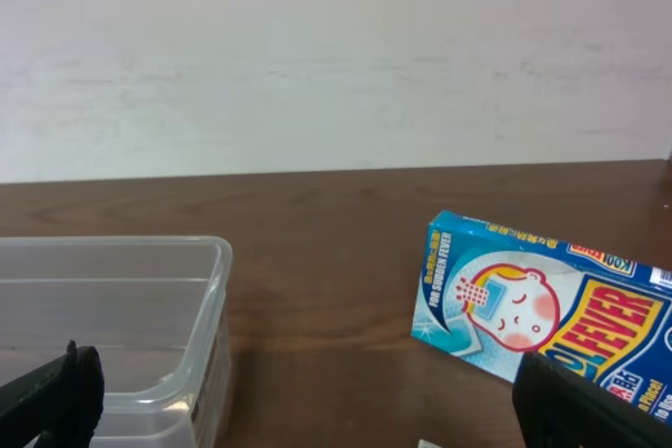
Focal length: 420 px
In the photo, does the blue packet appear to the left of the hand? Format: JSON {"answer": false}
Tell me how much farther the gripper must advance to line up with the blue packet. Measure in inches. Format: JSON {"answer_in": 5.9}
